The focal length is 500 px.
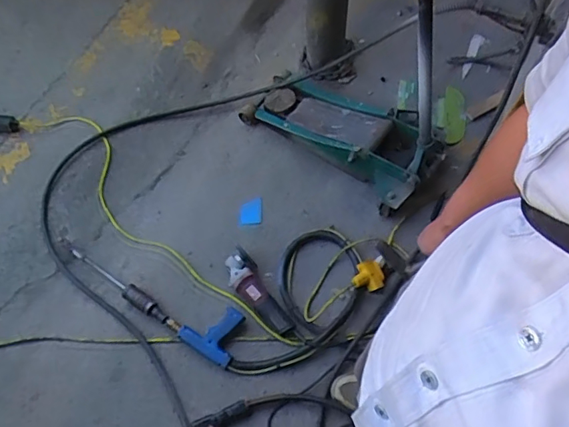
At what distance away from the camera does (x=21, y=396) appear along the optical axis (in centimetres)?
131.3

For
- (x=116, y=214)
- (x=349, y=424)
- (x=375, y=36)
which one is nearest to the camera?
(x=349, y=424)

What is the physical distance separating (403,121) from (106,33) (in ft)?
3.515

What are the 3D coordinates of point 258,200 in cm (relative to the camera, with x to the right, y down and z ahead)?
(-8.0, -4.1, 155.7)

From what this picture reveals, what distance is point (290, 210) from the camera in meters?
1.531

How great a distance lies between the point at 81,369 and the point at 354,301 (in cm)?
74.9

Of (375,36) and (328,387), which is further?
(375,36)

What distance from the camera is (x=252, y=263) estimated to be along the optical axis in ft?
4.651

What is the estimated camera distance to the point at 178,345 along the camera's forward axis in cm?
133.6

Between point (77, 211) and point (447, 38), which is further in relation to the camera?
point (447, 38)

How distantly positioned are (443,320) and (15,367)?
4.469 ft

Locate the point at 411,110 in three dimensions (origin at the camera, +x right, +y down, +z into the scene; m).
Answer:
(0.411, -0.335, 1.624)

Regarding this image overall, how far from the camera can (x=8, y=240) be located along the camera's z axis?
1.498 m

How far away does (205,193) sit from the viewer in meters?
1.585

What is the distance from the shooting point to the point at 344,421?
4.084 feet

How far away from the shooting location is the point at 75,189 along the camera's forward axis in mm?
1611

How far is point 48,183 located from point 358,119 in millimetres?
995

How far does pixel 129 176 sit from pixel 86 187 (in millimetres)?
147

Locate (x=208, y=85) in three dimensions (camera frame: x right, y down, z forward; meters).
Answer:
(-0.277, -0.470, 1.827)

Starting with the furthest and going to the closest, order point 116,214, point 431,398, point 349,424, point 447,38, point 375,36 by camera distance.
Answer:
point 375,36 → point 447,38 → point 116,214 → point 349,424 → point 431,398

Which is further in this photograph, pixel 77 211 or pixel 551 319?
pixel 77 211

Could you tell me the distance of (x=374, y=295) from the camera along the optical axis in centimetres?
136.7

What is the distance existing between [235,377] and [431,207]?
758 millimetres
